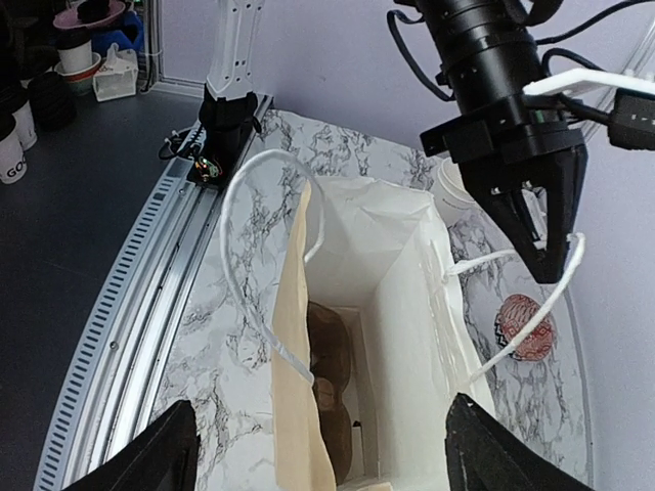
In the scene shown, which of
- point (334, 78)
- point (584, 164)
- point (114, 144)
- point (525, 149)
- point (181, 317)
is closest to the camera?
point (525, 149)

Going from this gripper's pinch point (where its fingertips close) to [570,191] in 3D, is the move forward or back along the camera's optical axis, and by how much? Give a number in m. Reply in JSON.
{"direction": "forward", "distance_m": 0.055}

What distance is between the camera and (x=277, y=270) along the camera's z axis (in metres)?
0.511

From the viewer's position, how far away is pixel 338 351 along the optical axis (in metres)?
0.426

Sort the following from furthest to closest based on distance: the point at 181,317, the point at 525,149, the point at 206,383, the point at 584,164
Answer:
the point at 181,317, the point at 206,383, the point at 584,164, the point at 525,149

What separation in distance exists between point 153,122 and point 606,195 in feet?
3.211

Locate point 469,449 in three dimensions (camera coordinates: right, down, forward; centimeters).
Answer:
(4.0, 5.5, 7.7)

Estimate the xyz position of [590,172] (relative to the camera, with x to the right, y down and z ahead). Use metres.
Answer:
(0.636, -0.165, 0.648)

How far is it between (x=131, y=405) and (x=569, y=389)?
0.701m

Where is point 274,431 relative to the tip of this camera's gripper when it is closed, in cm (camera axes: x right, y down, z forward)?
(-5.4, 17.4, 28.7)

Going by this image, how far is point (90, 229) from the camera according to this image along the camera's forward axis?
477mm

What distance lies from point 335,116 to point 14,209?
69.8 centimetres

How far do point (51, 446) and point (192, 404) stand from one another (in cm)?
20.1

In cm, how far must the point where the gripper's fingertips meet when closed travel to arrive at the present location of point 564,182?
15.2

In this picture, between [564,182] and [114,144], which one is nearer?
[564,182]

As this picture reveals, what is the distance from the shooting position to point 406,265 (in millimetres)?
321

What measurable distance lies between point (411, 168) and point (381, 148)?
3.10 inches

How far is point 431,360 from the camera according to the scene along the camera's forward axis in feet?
0.867

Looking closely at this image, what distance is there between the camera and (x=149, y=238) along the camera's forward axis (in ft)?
1.620

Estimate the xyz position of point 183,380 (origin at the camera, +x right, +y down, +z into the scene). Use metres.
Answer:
(-0.167, 0.169, 0.391)

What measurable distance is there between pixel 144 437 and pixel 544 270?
203 mm

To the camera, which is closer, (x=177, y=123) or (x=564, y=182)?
(x=564, y=182)

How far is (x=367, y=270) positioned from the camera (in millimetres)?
362

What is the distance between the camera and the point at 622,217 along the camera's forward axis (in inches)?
20.90

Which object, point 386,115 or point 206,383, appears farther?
point 386,115

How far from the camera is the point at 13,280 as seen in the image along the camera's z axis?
1.289 feet

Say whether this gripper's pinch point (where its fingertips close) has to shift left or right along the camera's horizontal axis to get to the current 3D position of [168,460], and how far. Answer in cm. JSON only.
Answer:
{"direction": "left", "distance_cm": 3.9}
